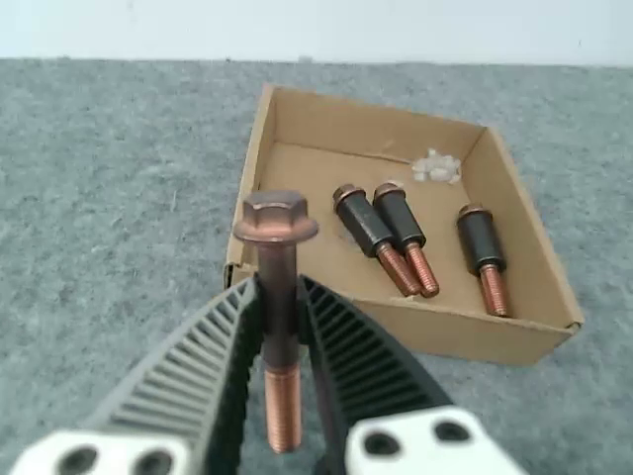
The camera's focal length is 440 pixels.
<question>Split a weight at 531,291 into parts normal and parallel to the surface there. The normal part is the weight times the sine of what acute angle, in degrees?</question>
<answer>8</answer>
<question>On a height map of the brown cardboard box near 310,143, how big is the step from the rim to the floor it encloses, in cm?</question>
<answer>4.0</answer>
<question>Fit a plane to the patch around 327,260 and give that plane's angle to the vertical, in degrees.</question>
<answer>89</answer>
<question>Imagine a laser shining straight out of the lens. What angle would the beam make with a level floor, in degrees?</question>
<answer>45</answer>
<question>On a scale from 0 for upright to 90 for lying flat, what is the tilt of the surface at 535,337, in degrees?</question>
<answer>5</answer>
